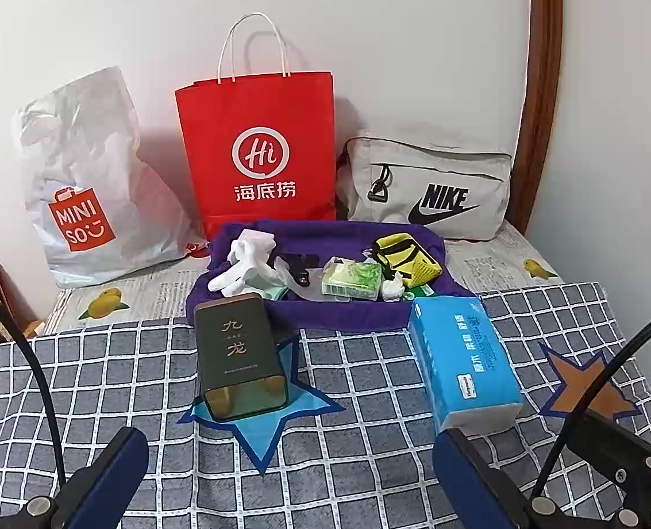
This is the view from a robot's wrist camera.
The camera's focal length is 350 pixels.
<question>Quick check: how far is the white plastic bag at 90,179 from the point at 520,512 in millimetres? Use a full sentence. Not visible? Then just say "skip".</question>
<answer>The Euclidean distance from the white plastic bag at 90,179 to the point at 520,512 measures 519 millimetres.</answer>
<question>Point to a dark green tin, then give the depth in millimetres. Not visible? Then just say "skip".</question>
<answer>239,358, 318 millimetres</answer>
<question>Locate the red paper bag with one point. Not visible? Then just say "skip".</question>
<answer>259,144</answer>
